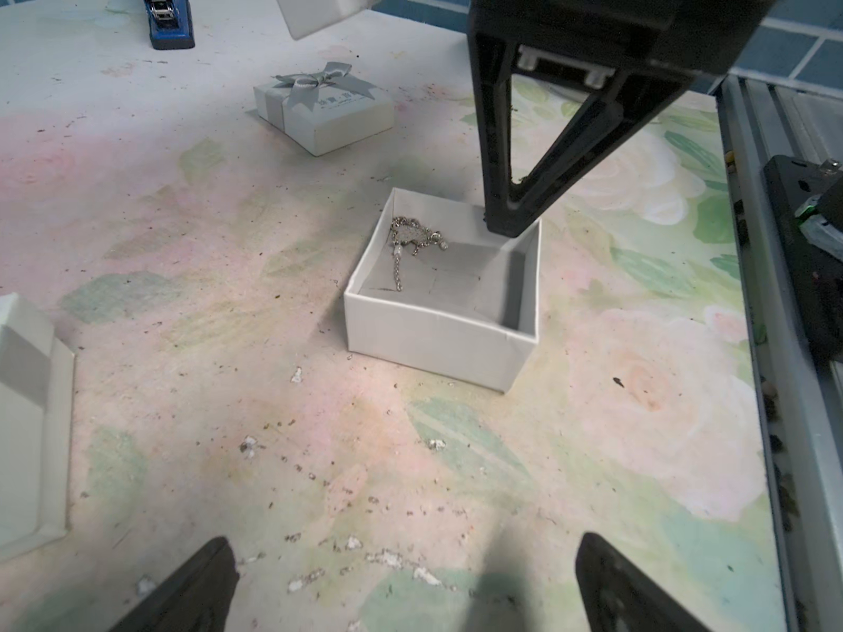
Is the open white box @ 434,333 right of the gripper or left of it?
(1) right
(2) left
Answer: (1) right
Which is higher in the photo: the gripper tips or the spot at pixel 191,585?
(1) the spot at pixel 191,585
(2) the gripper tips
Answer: (2) the gripper tips
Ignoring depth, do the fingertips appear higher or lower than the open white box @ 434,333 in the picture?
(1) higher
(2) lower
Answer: (2) lower
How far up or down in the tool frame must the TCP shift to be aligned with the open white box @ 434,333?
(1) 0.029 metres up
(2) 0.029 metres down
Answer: (1) 0.029 metres up
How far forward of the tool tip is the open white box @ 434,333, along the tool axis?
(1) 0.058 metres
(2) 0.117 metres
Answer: (1) 0.058 metres
